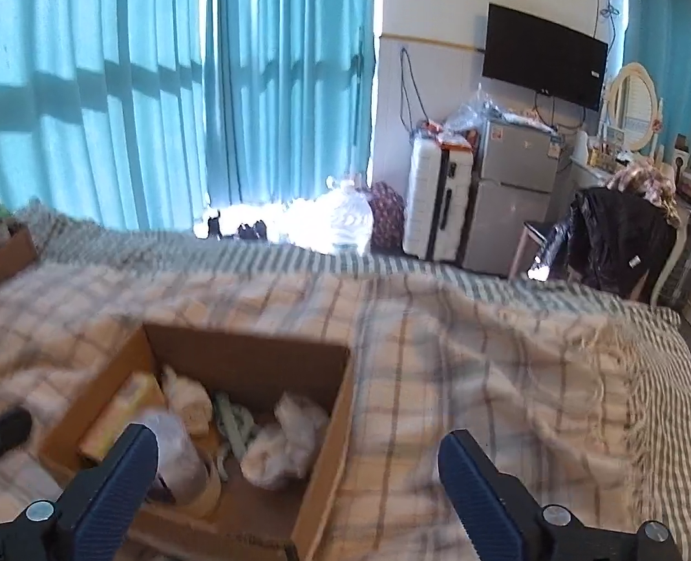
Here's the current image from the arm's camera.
The distance from the camera to the yellow-green carton at (119, 415) is 0.297 m.
Between the open cardboard box at (326, 470) and the black jacket at (607, 240), the lens is nearest to the open cardboard box.
Seen from the camera, the point at (574, 347) lies at a depth of 0.371 m.
The scene depth at the point at (357, 112) is 2.160 m.
